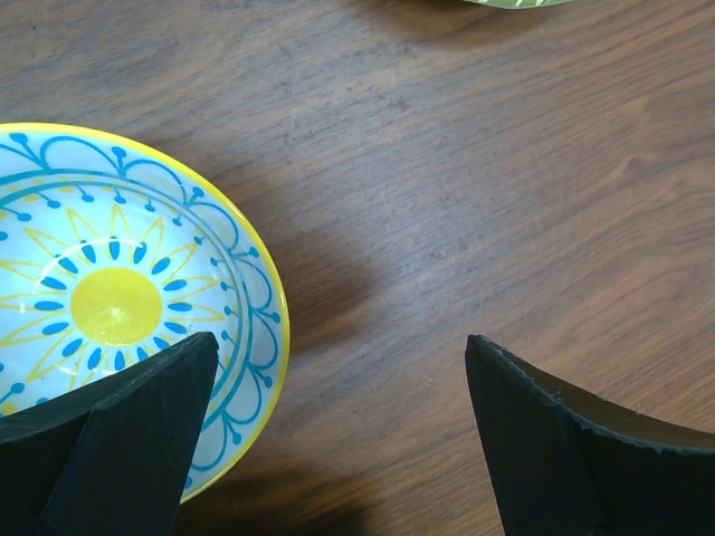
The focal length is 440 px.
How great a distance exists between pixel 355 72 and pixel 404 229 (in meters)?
0.069

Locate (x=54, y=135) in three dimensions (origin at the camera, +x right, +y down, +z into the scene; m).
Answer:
(-0.079, -0.035, 0.109)

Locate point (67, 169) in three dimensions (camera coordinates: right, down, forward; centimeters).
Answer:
(-8.5, -2.9, 12.3)

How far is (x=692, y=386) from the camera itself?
26.6 cm

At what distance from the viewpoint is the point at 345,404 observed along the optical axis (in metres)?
0.207

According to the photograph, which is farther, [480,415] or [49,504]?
[480,415]

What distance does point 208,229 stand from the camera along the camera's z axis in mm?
139

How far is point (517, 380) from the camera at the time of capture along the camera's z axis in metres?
0.102

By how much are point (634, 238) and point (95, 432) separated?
249 millimetres

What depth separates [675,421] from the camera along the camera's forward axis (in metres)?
0.269

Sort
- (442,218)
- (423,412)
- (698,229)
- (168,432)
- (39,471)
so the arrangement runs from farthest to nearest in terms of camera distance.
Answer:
1. (698,229)
2. (423,412)
3. (442,218)
4. (168,432)
5. (39,471)

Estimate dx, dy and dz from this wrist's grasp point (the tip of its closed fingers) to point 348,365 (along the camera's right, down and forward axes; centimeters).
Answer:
(0.0, 1.9, 5.5)

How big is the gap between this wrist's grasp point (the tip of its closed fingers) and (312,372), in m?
0.057

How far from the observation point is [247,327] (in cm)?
15.0

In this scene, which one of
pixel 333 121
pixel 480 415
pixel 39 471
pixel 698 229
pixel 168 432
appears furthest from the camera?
pixel 698 229

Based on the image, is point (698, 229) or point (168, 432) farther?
point (698, 229)

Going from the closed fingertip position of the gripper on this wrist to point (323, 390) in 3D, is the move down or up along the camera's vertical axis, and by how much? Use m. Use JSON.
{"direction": "down", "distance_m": 0.031}

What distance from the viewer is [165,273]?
164 millimetres

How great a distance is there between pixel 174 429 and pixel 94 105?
0.393ft

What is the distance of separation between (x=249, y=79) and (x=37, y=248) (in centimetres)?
9.7

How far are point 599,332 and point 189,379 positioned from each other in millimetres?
212

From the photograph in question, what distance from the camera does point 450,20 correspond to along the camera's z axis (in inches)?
7.13

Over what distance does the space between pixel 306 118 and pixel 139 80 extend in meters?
0.062

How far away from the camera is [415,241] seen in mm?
198

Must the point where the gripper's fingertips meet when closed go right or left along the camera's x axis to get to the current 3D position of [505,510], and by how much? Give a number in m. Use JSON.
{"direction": "right", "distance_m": 0.044}

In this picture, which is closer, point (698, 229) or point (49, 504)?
point (49, 504)

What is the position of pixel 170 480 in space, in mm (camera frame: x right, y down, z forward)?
(-50, 54, 110)
